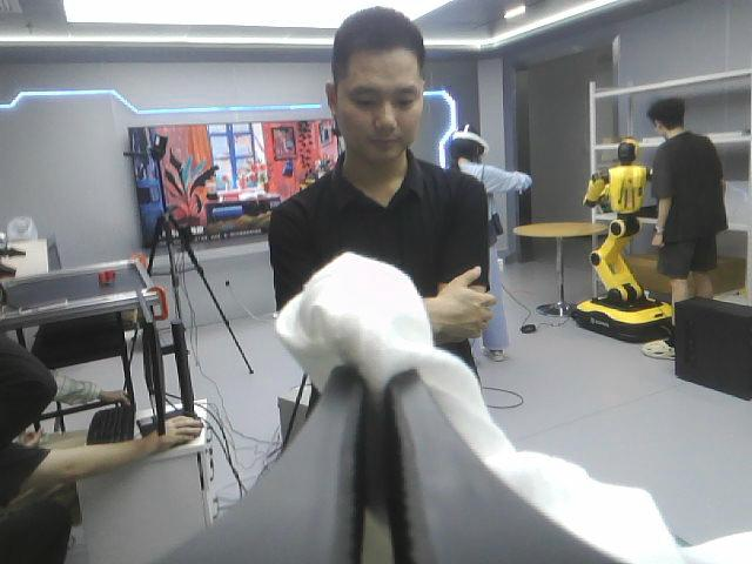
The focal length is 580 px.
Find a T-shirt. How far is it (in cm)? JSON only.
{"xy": [687, 170], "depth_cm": 331.6}
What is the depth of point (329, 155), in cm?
554.5
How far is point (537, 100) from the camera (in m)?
5.623
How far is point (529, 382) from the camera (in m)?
3.524
